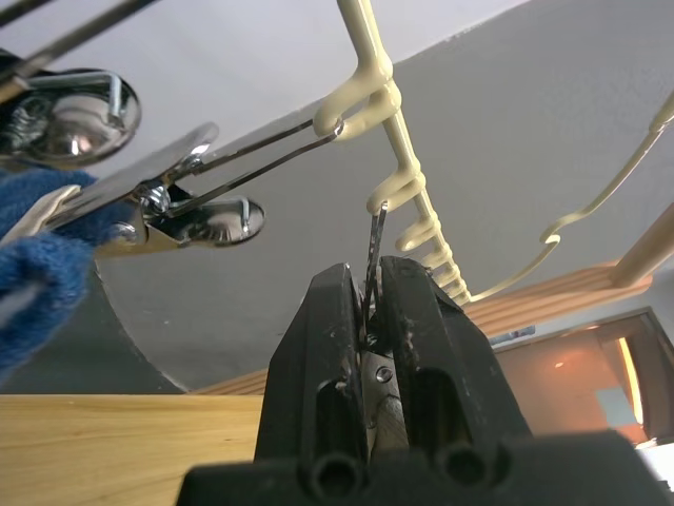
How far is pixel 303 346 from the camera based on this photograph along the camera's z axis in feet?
0.236

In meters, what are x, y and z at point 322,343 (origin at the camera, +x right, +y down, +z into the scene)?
(-0.003, 0.015, 0.069)

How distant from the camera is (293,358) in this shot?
2.74 inches

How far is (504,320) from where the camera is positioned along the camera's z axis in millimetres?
456

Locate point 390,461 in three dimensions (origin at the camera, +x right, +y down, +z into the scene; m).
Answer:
(0.006, 0.025, 0.050)

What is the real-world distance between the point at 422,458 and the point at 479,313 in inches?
17.12

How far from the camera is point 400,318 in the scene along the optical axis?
0.072m

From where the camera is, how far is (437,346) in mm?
66

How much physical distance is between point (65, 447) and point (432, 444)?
11.47 inches

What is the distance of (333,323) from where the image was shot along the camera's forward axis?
0.241ft

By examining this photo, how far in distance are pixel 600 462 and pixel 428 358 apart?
0.080 feet

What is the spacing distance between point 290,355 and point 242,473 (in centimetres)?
2.2

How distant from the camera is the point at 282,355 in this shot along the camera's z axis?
0.071 m

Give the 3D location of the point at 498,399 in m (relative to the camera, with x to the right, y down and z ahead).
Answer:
(0.024, 0.022, 0.061)

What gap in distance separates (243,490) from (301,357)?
0.023 metres

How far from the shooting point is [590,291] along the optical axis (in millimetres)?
433

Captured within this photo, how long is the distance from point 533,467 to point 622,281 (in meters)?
0.455

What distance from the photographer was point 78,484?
0.265 m
